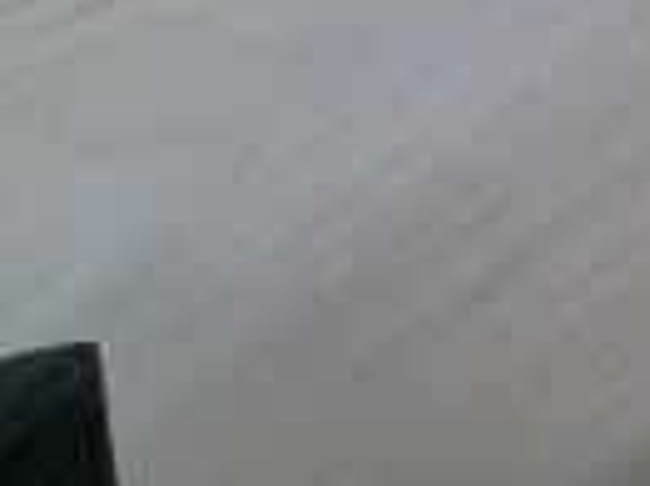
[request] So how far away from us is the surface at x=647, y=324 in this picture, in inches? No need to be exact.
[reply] approx. 5 inches
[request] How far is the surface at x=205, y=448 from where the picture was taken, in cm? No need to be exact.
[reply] approx. 14 centimeters
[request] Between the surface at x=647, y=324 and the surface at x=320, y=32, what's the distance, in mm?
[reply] approx. 60 millimeters
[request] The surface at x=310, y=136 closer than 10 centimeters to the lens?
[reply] no
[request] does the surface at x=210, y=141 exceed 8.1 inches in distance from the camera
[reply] no
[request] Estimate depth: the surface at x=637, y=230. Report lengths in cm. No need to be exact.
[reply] approx. 14 centimeters
